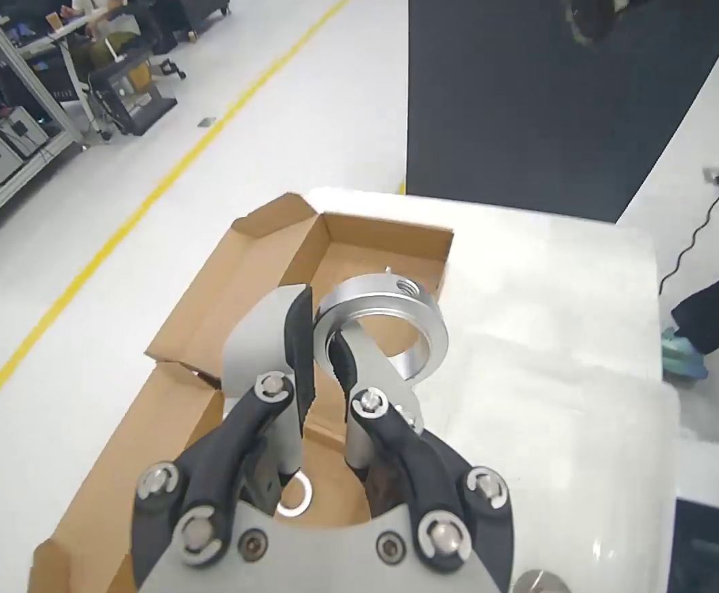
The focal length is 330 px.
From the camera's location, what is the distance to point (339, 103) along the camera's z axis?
2332 mm

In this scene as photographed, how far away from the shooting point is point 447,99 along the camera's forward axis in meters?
1.040

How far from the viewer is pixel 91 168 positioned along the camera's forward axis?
227.5 cm

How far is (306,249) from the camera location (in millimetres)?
526

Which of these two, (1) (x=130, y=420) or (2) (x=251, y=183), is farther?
(2) (x=251, y=183)

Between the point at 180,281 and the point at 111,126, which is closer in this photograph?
the point at 180,281

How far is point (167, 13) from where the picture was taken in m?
3.381

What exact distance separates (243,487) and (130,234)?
224.3 centimetres

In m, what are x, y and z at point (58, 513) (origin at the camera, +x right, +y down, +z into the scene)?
(-1.145, 0.829, 0.999)

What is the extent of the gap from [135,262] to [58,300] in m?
0.481

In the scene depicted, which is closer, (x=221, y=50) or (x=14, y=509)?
(x=14, y=509)

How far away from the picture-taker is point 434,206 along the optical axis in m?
0.616

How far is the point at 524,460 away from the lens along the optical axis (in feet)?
1.233

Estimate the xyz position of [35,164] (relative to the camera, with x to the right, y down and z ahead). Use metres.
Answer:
(-2.479, -1.039, 2.165)

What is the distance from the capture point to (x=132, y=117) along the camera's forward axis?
242.5 centimetres

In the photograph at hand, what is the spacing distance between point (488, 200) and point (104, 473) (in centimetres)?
138.4

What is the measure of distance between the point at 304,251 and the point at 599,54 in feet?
2.936
